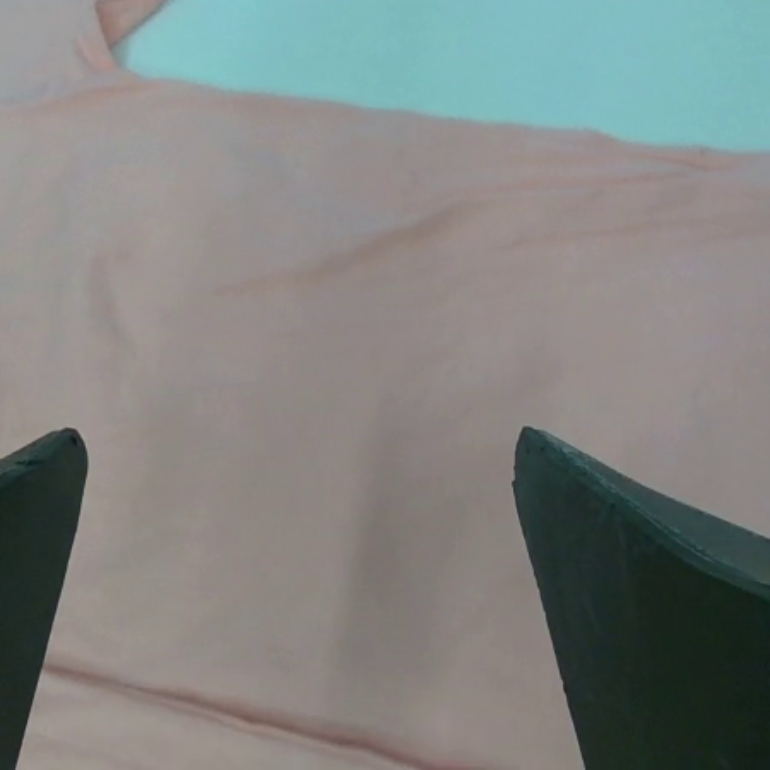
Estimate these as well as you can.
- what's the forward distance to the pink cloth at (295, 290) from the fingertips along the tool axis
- The pink cloth at (295, 290): 13.5 cm.
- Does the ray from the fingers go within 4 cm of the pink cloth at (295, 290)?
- no
